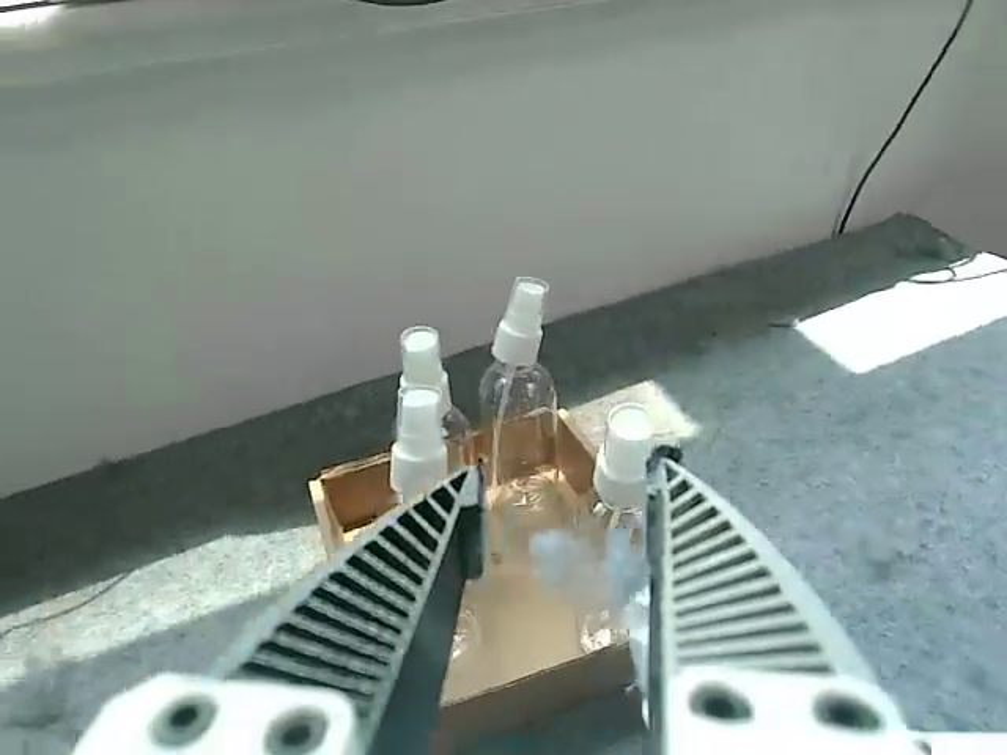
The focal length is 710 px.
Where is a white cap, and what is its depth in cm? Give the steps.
Position in the image: (520, 331)
Edge pixels: (512, 363), (530, 279)
Apparent size = √((530 - 512)² + (363 - 279)²) = 86 px
Physical size ≈ 4.3 cm
Distance = focal length · physical size / apparent size = 710 · 4.3 / 86 = 35.5 cm
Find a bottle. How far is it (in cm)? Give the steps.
Position in the image: (515, 386)
Edge pixels: (480, 395), (556, 395)
Apparent size = 556 - 480 = 76 px
Physical size ≈ 4.0 cm
Distance = focal length · physical size / apparent size = 710 · 4.0 / 76 = 37.4 cm
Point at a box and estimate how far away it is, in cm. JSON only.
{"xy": [497, 696], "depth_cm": 29.3}
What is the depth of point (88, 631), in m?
0.366
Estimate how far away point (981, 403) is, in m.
0.472
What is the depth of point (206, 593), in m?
0.382
